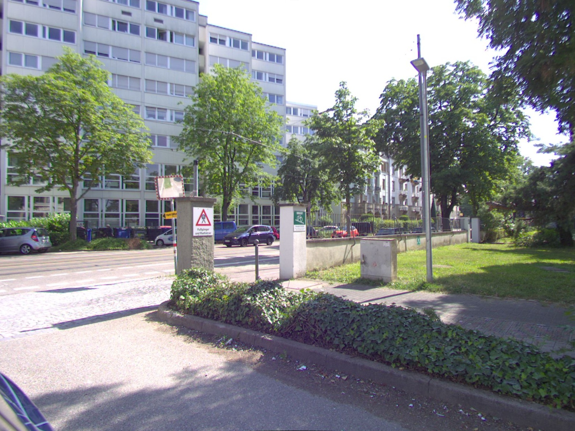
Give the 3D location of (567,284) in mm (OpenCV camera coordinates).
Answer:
(5512, 1317, 6925)

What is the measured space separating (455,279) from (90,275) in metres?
10.8

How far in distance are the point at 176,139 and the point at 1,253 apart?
17.0m

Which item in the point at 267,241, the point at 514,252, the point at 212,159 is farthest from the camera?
the point at 212,159

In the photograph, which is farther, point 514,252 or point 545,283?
point 514,252

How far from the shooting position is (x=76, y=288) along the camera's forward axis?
952cm

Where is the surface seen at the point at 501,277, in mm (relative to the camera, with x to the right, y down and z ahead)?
(4834, 1351, 7972)

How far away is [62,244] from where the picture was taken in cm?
2419

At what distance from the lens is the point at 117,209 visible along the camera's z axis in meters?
36.2

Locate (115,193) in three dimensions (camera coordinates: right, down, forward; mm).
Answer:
(-17140, -2115, 36143)

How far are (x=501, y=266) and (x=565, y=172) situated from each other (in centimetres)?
822

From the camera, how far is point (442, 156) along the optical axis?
97.0 ft

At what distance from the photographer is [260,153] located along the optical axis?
32.4 metres

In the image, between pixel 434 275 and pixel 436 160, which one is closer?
pixel 434 275

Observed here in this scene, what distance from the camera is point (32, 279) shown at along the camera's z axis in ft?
36.1

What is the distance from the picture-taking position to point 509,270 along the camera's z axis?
9.20 metres

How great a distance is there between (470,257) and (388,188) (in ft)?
216

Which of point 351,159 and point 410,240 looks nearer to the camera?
point 410,240

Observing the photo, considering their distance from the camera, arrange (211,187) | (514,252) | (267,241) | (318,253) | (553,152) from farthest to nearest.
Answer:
(211,187), (267,241), (553,152), (514,252), (318,253)

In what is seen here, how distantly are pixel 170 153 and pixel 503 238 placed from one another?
32789mm

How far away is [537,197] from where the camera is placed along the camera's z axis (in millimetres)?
17018

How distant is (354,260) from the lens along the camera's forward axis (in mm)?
11447

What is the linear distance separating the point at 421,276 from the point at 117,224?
34.5 metres
